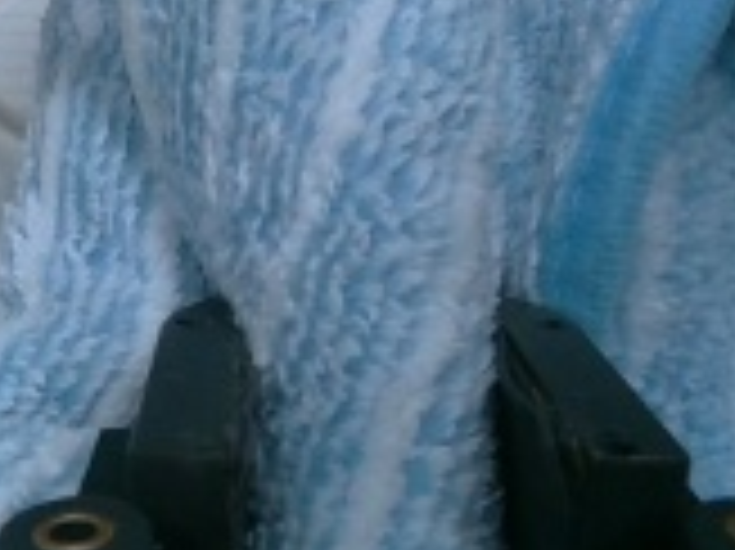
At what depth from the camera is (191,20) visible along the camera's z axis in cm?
8.7

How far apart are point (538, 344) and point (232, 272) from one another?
26 mm

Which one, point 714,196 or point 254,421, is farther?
point 714,196

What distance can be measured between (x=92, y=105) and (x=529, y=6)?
0.144 feet

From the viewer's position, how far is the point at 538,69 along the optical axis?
0.301 feet

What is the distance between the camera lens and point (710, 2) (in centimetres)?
8.6

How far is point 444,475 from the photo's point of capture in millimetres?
76

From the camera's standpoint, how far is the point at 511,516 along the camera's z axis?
77mm

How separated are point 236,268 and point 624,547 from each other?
38mm

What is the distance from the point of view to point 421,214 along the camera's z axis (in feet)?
0.262

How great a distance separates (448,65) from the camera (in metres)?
0.083

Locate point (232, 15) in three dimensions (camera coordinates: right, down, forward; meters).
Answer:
(-0.012, -0.022, 0.085)

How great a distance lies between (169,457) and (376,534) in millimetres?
18

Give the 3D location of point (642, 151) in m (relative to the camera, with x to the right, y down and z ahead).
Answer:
(0.023, -0.010, 0.086)

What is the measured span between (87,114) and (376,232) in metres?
0.037

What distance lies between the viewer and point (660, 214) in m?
0.098

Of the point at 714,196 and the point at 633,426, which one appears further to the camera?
the point at 714,196

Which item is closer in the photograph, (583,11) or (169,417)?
(169,417)

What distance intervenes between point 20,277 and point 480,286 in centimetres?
4.7

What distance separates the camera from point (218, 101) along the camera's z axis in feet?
0.277

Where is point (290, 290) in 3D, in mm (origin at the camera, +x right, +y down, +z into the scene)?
(-6, 1, 80)
